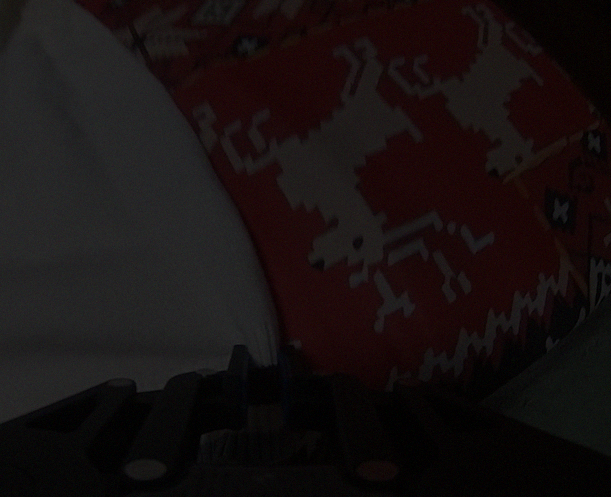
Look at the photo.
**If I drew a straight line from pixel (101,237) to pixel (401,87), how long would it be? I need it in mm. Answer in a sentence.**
As the crow flies, pixel (101,237) to pixel (401,87) is 193 mm.

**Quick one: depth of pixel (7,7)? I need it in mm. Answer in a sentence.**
The camera is separated from pixel (7,7) by 236 mm.

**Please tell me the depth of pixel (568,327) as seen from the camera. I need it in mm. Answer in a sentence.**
The camera depth at pixel (568,327) is 173 mm.

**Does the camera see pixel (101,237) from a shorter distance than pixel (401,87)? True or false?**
true

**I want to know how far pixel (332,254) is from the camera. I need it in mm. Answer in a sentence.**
Relative to the camera, pixel (332,254) sits at a depth of 190 mm.

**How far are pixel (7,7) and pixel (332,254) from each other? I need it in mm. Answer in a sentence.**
Pixel (7,7) and pixel (332,254) are 366 mm apart.

